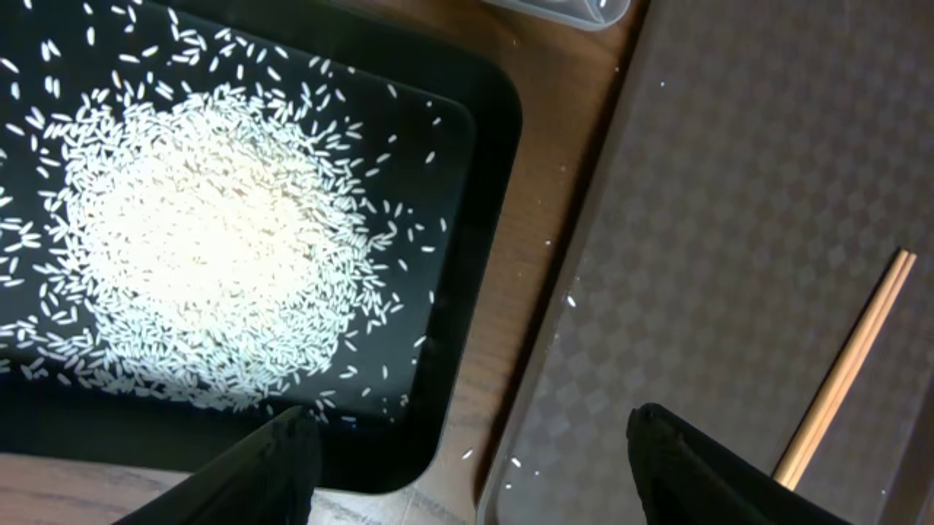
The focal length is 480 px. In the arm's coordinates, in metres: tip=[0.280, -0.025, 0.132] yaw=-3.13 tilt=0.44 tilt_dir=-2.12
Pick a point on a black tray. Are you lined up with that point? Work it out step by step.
Black tray: at (467, 292)
Where the gripper would land: (398, 308)
Offset right in the image ≈ 0.029 m
Offset up in the image ≈ 0.011 m
Image right, in the arm's axes = (cos(yaw), sin(yaw)) = (cos(-3.13), sin(-3.13)) = (-1.000, -0.012)
Image up, in the arm's axes = (-sin(yaw), cos(yaw)) = (0.012, -1.000)
Move = offset right * image right + offset up * image up = 0.029 * (-1.000, -0.012) + 0.011 * (0.012, -1.000) = (-0.029, -0.011) m
New position = tip + move = (0.280, -0.025) + (-0.029, -0.011) = (0.251, -0.036) m
Length of the move = sqrt((-0.029)^2 + (-0.011)^2) = 0.031 m
Lined up (within 0.02 m)? 0.031 >= 0.02, so no
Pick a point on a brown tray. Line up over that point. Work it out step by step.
Brown tray: at (730, 219)
Where the gripper would land: (398, 308)
Offset right in the image ≈ 0.186 m
Offset up in the image ≈ 0.046 m
Image right, in the arm's axes = (cos(yaw), sin(yaw)) = (cos(-3.13), sin(-3.13)) = (-1.000, -0.012)
Image up, in the arm's axes = (-sin(yaw), cos(yaw)) = (0.012, -1.000)
Move = offset right * image right + offset up * image up = 0.186 * (-1.000, -0.012) + 0.046 * (0.012, -1.000) = (-0.185, -0.048) m
New position = tip + move = (0.280, -0.025) + (-0.185, -0.048) = (0.095, -0.073) m
Length of the move = sqrt((-0.185)^2 + (-0.048)^2) = 0.191 m
Already lined up (within 0.02 m)? 0.191 >= 0.02, so no
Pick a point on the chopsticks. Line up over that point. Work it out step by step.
Chopsticks: at (855, 363)
Where the gripper would land: (398, 308)
Offset right in the image ≈ 0.289 m
Offset up in the image ≈ -0.044 m
Image right, in the arm's axes = (cos(yaw), sin(yaw)) = (cos(-3.13), sin(-3.13)) = (-1.000, -0.012)
Image up, in the arm's axes = (-sin(yaw), cos(yaw)) = (0.012, -1.000)
Move = offset right * image right + offset up * image up = 0.289 * (-1.000, -0.012) + (-0.044) * (0.012, -1.000) = (-0.290, 0.041) m
New position = tip + move = (0.280, -0.025) + (-0.290, 0.041) = (-0.010, 0.016) m
Length of the move = sqrt((-0.290)^2 + 0.041^2) = 0.293 m
Already lined up (within 0.02 m)? 0.293 >= 0.02, so no
